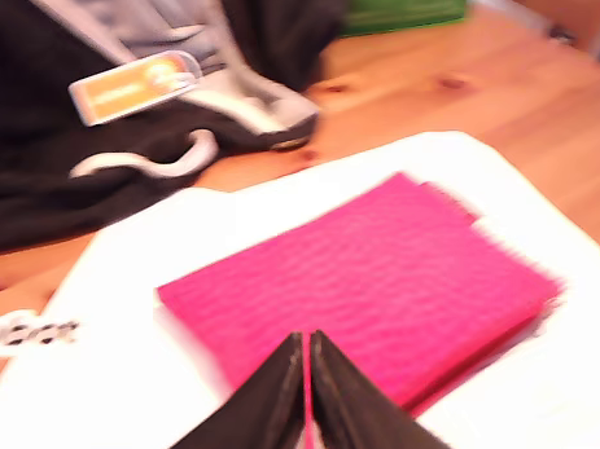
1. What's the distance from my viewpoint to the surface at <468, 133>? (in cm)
49.9 centimetres.
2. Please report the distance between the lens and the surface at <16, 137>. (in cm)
44.5 centimetres.
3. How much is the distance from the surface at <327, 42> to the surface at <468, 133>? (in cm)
14.5 centimetres.
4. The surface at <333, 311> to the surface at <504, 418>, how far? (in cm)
10.6 centimetres.
